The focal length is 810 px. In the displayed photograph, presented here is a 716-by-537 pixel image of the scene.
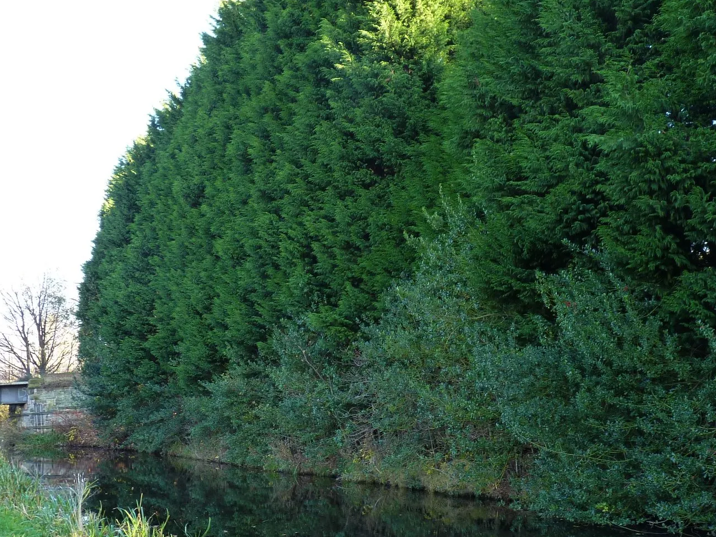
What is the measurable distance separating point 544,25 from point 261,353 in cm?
1457

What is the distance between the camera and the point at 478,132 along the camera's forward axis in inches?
689

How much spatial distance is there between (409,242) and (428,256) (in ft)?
7.07

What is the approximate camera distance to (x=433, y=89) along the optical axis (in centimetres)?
2209

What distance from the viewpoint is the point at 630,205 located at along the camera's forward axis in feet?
39.8

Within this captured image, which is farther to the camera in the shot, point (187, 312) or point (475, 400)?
point (187, 312)

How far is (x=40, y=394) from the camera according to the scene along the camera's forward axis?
45306 mm

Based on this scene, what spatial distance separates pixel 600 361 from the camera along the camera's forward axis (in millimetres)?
12105

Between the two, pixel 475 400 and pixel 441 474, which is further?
pixel 441 474

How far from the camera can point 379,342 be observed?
19.7 m

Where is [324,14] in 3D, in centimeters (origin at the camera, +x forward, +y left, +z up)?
(2590, 105, 788)

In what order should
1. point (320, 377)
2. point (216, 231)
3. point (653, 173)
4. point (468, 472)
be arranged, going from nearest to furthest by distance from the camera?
1. point (653, 173)
2. point (468, 472)
3. point (320, 377)
4. point (216, 231)

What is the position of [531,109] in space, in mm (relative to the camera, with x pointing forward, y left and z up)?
(15229, -3170, 2900)

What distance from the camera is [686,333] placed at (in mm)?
12243

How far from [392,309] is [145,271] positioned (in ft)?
65.5

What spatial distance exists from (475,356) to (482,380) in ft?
2.56

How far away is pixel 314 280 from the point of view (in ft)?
77.6

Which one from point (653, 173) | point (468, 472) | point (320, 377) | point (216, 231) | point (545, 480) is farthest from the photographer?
point (216, 231)

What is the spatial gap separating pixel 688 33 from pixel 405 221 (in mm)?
9666

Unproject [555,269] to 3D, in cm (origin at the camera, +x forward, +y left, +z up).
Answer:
(1458, -351, -3)

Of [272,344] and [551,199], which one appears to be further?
[272,344]

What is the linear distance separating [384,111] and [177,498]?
11375 mm

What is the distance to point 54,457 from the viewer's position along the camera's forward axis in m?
32.9
